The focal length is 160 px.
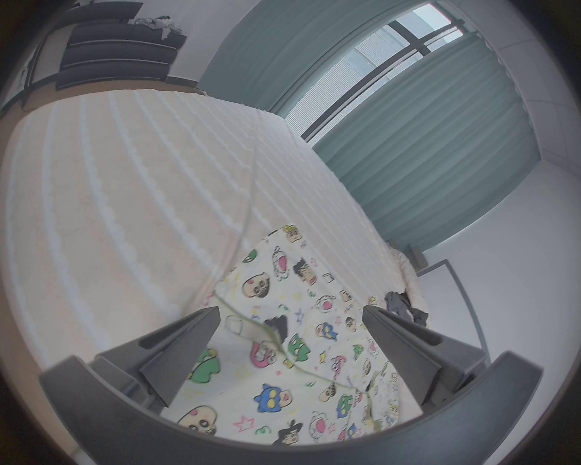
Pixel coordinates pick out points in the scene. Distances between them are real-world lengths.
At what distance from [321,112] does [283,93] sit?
15.84 inches

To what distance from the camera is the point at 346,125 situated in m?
1.198

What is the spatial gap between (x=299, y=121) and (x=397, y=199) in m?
1.239

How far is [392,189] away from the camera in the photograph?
1.313 metres

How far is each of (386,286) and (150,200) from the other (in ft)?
2.951

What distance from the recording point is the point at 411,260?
146.9 centimetres

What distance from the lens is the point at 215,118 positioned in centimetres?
40.8

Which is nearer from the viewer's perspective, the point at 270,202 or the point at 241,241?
the point at 241,241

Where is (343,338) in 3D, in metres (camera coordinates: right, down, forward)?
(0.118, 0.231, 0.293)

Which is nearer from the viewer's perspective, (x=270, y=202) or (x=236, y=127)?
(x=270, y=202)

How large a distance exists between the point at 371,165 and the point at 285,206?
1.294 metres

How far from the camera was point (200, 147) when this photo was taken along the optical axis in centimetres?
29.5

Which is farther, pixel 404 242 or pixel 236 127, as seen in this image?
pixel 404 242

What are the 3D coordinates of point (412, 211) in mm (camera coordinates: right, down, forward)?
(1252, -216, 1341)

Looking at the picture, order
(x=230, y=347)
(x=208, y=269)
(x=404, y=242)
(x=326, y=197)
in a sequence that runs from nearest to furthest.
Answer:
(x=230, y=347)
(x=208, y=269)
(x=326, y=197)
(x=404, y=242)

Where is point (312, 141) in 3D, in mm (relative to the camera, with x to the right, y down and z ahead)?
(226, -898, 1413)

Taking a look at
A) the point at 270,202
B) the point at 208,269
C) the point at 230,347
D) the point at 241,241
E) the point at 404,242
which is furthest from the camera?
the point at 404,242

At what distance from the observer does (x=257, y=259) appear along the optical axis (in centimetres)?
25.4

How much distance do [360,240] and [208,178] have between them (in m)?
0.697

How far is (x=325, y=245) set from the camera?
0.451m

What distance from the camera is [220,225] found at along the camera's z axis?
239mm

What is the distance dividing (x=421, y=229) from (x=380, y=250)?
100.3 centimetres

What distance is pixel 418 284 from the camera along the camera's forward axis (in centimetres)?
109.8
